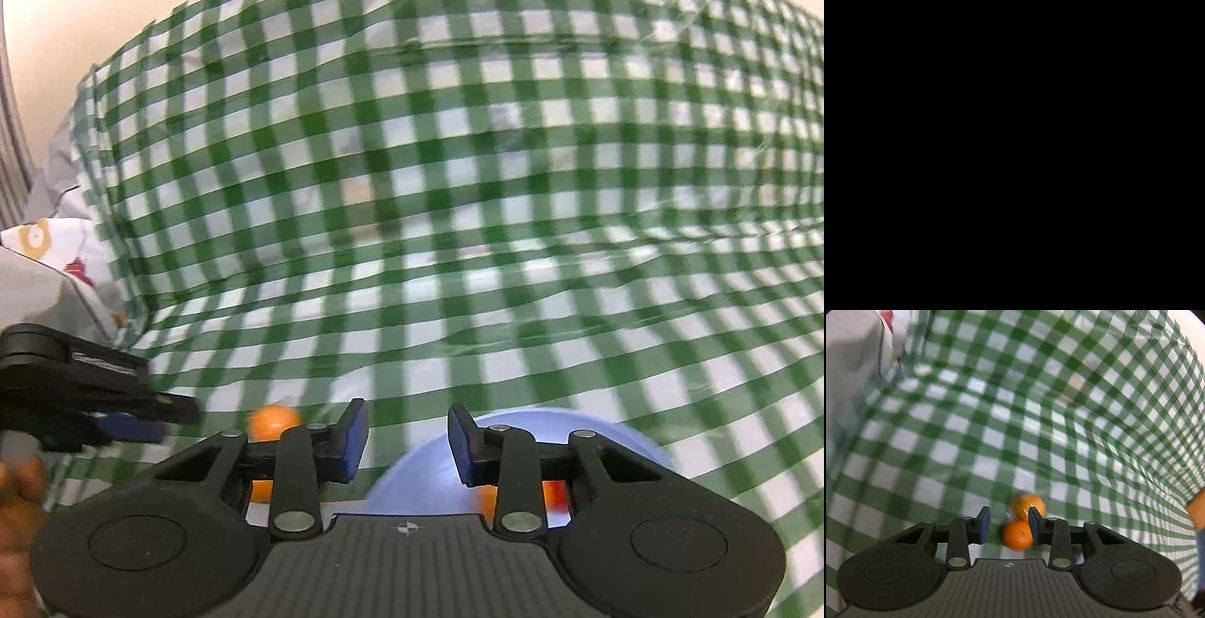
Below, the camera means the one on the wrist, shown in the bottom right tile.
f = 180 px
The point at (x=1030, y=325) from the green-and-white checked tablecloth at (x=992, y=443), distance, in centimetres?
23.3

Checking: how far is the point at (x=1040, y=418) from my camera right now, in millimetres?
339

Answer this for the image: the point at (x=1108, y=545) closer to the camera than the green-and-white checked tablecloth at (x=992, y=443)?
yep

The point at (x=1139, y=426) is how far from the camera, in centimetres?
38.1

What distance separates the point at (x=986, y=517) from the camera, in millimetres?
123

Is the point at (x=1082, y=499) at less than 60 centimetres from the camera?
yep

